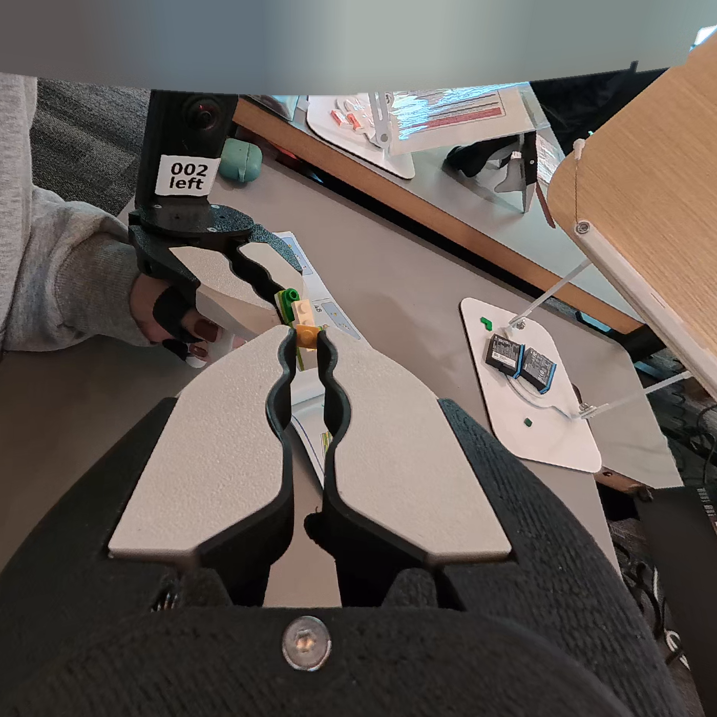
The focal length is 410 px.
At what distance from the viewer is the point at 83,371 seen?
0.274 m

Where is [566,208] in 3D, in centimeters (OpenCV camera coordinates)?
(21.0, -15.7, 46.1)

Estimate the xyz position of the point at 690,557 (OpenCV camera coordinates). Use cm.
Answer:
(36.1, 22.1, 51.1)

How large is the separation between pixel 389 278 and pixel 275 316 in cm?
34.8

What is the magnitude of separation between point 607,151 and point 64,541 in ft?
1.742

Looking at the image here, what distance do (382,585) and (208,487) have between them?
0.114 ft

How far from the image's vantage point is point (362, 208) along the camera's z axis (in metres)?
0.581

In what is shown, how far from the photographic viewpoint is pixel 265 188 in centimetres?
49.4

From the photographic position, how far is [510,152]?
698mm

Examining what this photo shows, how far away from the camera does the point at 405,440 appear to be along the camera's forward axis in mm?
86

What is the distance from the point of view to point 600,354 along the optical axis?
69.9cm

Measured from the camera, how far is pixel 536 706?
48mm

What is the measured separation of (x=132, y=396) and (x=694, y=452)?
7.838 feet

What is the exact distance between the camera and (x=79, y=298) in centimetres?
25.7

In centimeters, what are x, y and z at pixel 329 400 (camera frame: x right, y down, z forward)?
(-0.8, 1.0, 10.2)

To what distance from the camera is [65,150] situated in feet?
4.135

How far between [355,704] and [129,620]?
3.1cm

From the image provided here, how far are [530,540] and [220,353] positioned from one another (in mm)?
196
